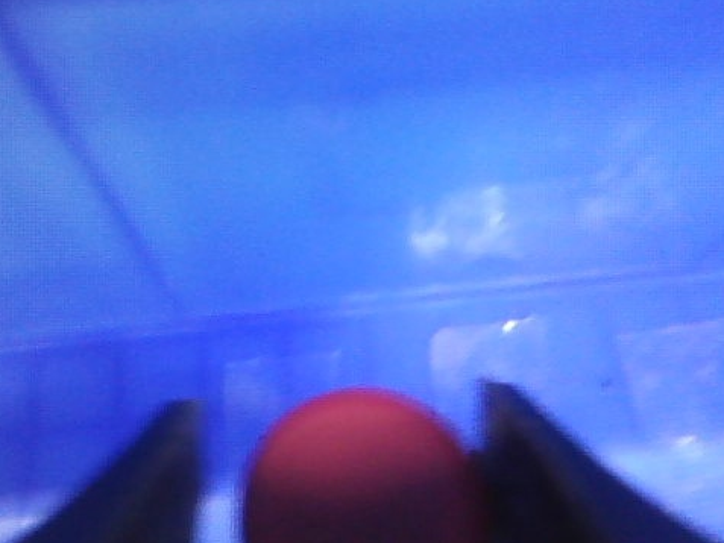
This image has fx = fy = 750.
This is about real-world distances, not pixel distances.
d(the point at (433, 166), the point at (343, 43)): 4.0cm
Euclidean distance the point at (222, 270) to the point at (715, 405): 13.1cm
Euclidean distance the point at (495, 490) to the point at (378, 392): 2.3cm
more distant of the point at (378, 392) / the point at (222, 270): The point at (222, 270)
